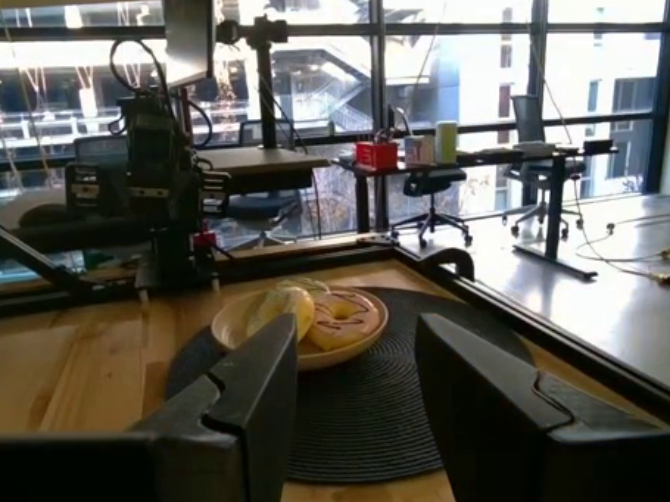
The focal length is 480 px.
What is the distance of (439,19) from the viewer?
3.652m

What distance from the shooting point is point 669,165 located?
4.594 m

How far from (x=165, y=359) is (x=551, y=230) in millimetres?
3224

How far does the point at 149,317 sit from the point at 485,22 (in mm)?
3929

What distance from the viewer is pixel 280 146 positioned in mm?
1677

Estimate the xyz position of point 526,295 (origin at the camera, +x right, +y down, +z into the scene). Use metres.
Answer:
(1.118, 0.259, 2.833)

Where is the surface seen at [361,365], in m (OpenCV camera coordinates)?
(0.026, 0.117, 0.487)

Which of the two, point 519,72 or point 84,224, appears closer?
point 84,224

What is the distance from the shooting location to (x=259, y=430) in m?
0.067

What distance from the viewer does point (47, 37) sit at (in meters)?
2.859

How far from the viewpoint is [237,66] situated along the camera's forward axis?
3108mm

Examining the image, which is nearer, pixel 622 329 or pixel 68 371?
pixel 68 371

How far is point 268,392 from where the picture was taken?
0.071 metres

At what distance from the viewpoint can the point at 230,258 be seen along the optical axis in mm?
795

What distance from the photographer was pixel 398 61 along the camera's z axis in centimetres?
362.5

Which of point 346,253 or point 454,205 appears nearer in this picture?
point 346,253

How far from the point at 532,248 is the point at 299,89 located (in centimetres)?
204.9

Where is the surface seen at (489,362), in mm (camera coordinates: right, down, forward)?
(25, 18, 79)

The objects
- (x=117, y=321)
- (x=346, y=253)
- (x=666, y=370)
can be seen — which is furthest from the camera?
(x=666, y=370)

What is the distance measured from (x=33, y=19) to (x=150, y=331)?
3128mm

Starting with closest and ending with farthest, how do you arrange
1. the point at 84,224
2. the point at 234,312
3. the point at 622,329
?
the point at 234,312
the point at 84,224
the point at 622,329

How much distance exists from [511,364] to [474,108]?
415.9 centimetres

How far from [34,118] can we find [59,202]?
8.108 feet
